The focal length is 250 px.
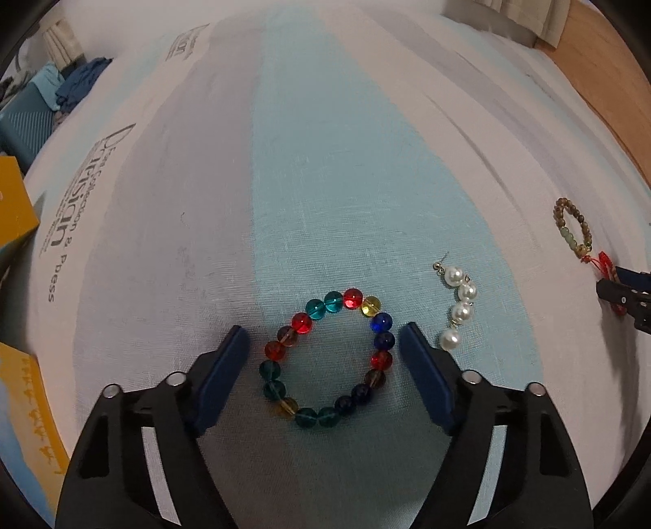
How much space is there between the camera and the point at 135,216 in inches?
5.83

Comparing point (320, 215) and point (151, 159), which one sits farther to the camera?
point (151, 159)

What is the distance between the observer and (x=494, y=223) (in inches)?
5.61

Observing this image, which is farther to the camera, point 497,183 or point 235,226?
point 497,183

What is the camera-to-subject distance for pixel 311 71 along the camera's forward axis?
25.1 centimetres

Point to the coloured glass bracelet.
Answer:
(327, 359)

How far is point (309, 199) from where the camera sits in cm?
14.9

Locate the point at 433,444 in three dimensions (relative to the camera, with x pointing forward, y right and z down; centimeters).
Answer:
(8.9, 5.3, 8.5)

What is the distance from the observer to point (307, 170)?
16.1cm

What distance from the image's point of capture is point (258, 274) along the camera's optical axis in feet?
0.418

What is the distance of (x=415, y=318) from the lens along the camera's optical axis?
0.117 m

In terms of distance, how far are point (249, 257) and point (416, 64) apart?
1.342 ft

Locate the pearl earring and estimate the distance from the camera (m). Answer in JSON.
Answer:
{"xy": [462, 313], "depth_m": 0.115}

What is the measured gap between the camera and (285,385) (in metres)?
0.104

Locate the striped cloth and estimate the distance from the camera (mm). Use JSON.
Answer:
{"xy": [284, 162], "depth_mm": 165}

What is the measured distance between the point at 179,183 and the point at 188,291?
93 mm

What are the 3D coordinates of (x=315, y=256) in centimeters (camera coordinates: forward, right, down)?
(13.2, -0.4, -0.6)

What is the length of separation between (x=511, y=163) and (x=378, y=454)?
0.850 ft

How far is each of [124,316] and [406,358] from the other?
0.159 meters

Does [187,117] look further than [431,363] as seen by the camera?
Yes
